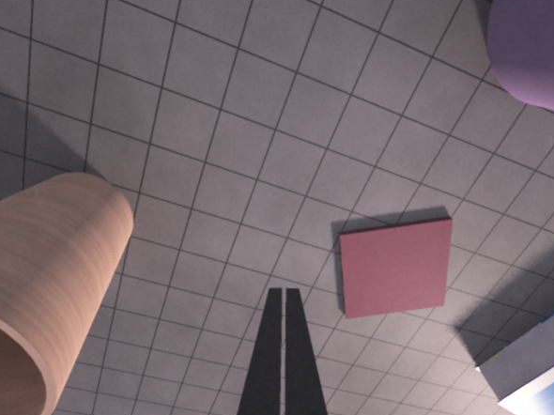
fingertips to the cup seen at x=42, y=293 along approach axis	0.8cm
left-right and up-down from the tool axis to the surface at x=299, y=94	Right: 0.7cm / up: 4.4cm
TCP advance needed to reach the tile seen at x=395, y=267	10.8cm
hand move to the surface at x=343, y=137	Right: 3.2cm / up: 2.0cm / forward: 11.1cm
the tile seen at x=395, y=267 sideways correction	Right: 7.4cm
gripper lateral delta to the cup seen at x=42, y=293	Left: 8.1cm
